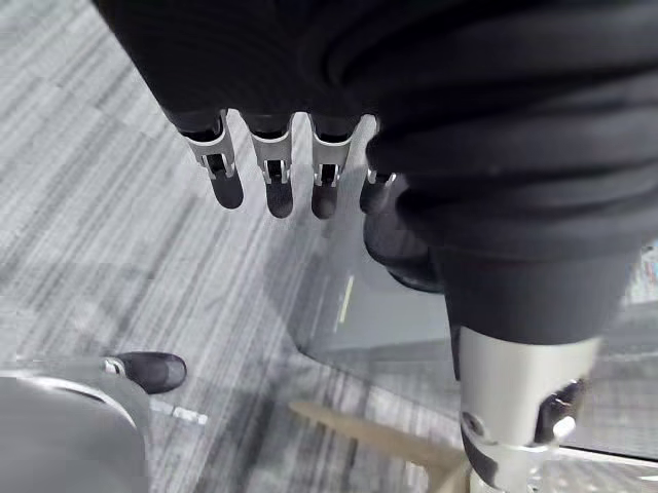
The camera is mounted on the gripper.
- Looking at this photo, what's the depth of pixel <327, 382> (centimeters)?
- 65.2cm
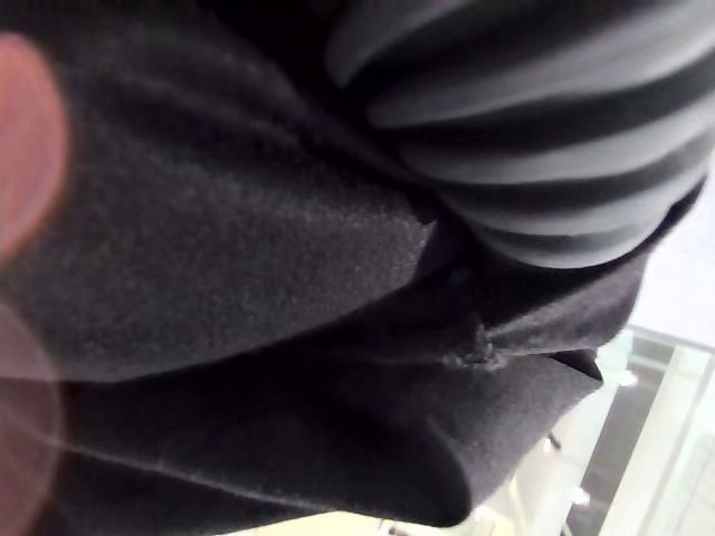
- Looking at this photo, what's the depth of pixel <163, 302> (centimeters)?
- 5.5cm
